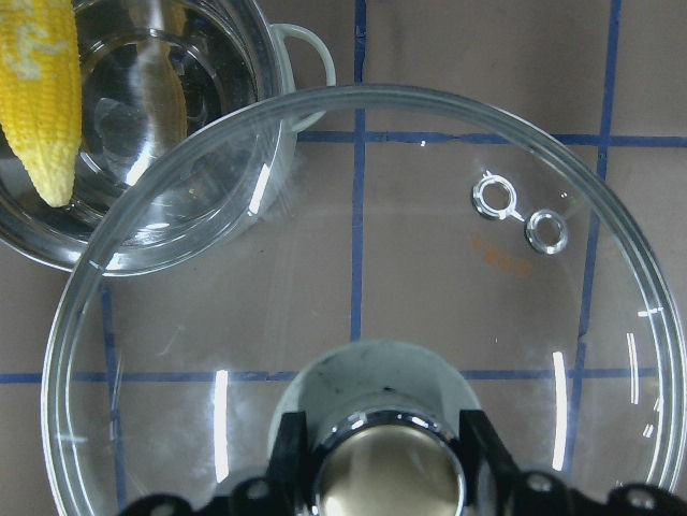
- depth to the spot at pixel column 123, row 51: 0.41 m
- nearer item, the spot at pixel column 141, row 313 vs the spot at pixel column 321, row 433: the spot at pixel column 321, row 433
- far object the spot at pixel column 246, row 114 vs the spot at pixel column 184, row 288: the spot at pixel column 184, row 288
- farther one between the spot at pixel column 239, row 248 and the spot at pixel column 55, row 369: the spot at pixel column 239, row 248
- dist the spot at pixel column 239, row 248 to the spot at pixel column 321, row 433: 0.36 m
